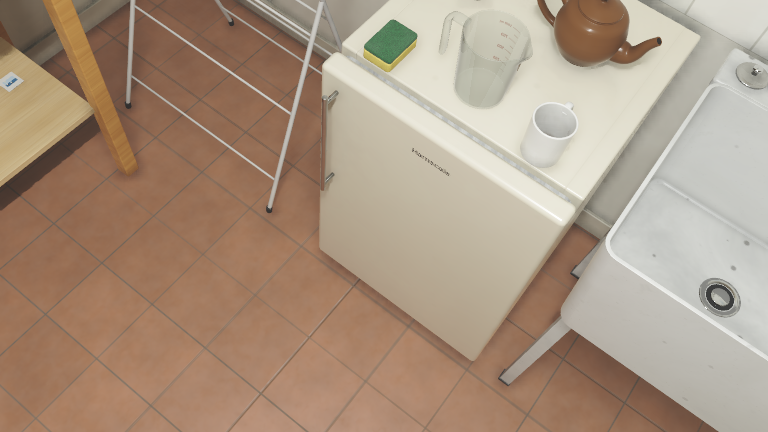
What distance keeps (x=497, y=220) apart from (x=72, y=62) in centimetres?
111.6

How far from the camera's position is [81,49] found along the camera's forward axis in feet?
5.484

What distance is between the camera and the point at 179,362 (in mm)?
1889

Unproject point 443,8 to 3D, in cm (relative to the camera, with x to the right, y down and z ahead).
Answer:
(12.1, -42.3, 143.3)

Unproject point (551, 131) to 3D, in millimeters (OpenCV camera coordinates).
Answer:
(305, -154, 1277)

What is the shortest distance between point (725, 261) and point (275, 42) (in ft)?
4.896

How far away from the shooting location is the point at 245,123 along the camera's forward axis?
7.482ft

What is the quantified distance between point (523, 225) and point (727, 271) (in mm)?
564

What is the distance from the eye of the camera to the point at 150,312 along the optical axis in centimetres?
194.9

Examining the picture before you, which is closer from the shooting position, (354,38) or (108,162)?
(354,38)

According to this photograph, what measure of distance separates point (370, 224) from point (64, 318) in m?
0.906

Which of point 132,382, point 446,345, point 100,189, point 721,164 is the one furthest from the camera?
point 100,189

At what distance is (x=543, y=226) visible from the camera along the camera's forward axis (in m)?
1.257

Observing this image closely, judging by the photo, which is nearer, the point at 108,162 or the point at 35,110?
the point at 35,110

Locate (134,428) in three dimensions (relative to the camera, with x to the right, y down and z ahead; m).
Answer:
(-0.639, 0.544, 1.798)

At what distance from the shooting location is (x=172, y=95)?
230.8cm

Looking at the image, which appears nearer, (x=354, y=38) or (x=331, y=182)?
(x=354, y=38)

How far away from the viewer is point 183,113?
2128 mm

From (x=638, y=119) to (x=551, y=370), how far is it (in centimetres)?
88.4

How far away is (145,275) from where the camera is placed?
2000 mm

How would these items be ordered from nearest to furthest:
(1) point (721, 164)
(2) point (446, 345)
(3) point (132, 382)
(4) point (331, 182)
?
1. (1) point (721, 164)
2. (4) point (331, 182)
3. (3) point (132, 382)
4. (2) point (446, 345)

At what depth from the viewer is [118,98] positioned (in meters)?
2.284

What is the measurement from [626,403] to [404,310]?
0.665 meters
